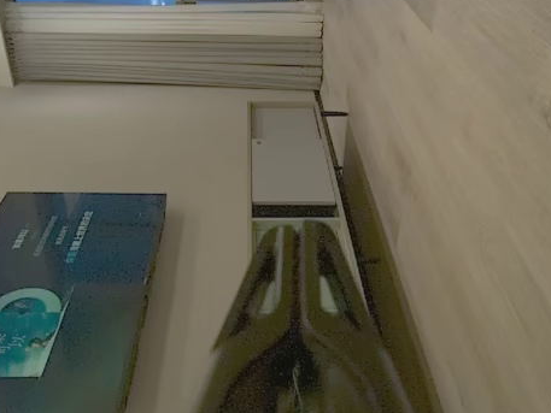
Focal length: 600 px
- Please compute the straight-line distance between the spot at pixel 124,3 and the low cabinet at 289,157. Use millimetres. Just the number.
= 2486
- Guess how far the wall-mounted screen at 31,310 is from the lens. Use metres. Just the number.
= 2.199
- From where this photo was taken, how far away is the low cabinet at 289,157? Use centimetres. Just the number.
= 252.6
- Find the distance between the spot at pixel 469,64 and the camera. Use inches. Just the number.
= 54.2
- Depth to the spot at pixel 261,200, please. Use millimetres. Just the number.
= 2243
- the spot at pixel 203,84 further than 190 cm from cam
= yep
